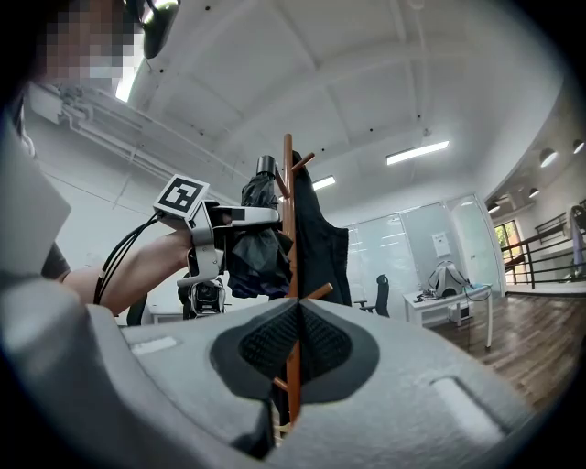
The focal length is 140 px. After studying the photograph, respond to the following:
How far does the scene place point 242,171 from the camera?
316.0 centimetres

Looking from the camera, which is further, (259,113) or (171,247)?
(259,113)

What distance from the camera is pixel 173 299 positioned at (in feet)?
5.679

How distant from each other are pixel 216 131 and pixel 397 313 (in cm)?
516.3

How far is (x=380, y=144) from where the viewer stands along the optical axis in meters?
2.427

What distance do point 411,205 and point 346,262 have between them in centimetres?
336.0

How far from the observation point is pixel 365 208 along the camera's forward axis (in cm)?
318.3

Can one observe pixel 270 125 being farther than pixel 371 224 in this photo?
No

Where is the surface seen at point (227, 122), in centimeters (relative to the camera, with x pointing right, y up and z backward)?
(-127.3, 205.8, -207.6)

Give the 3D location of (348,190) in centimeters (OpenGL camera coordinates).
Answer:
(144.7, 108.8, -354.8)

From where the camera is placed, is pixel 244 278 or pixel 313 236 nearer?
pixel 244 278

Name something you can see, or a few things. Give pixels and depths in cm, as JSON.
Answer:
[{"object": "black coat", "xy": [320, 248], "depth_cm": 38.2}, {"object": "umbrella", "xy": [257, 248], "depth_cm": 20.3}]

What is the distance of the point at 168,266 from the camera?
0.160 metres

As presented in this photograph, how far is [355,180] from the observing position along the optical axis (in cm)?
346.5

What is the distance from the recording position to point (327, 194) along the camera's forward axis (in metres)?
3.841

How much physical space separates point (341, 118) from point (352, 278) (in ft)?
10.930

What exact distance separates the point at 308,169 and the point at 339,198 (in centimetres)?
116.7

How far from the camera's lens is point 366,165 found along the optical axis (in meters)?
3.003
